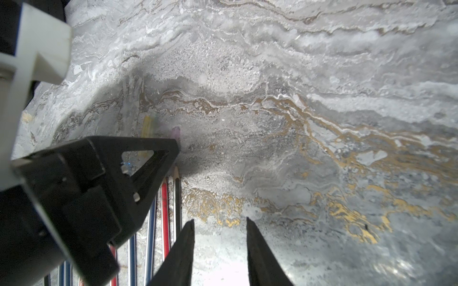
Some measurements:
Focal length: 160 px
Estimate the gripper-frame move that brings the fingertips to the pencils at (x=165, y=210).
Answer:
6.1 cm left, 5.1 cm down and 5.8 cm forward.
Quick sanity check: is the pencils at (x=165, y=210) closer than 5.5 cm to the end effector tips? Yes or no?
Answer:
No.
